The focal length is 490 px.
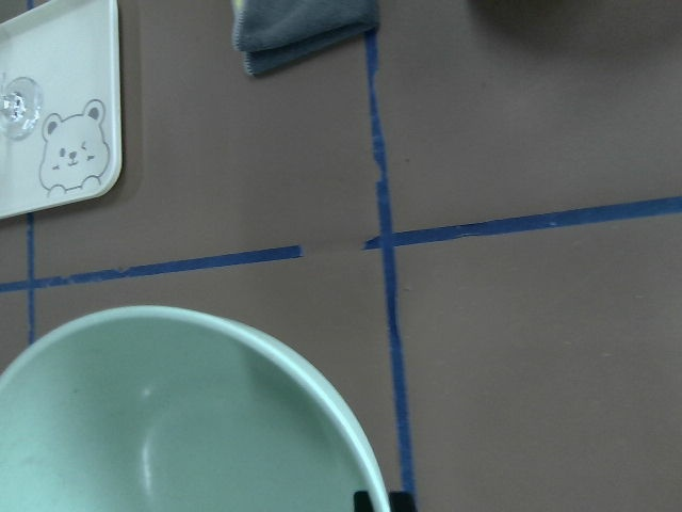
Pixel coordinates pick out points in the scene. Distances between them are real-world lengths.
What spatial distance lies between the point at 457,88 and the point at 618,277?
16.9cm

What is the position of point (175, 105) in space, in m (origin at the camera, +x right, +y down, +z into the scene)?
(-0.156, -0.140, 0.462)

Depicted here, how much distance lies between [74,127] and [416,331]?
413 millimetres

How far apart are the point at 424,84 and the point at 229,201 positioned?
0.619ft

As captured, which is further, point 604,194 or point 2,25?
point 2,25

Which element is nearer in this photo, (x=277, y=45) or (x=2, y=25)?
(x=277, y=45)

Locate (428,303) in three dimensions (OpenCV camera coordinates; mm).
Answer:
(62, 35, 353)

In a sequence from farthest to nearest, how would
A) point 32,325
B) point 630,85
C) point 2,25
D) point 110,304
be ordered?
point 2,25 → point 32,325 → point 110,304 → point 630,85

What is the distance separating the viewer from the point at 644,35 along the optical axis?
1.023 ft

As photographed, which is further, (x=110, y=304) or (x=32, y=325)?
(x=32, y=325)

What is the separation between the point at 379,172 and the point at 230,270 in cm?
15.4

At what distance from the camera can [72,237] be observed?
19.79 inches

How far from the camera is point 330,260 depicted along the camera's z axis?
386mm

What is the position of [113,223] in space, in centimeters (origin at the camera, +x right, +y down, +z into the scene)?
(-22.3, -3.0, 48.1)

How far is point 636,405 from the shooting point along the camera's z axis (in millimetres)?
299

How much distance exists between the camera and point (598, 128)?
12.52 inches

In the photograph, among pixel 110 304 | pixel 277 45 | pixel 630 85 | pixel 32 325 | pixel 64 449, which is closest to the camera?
pixel 64 449

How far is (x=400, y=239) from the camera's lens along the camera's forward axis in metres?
0.365

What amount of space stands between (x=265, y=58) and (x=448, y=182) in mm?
191

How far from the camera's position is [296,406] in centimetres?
18.2

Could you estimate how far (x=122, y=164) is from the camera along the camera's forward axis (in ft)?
1.583

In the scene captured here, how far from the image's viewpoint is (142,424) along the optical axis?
0.189 m

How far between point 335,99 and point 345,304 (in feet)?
0.536
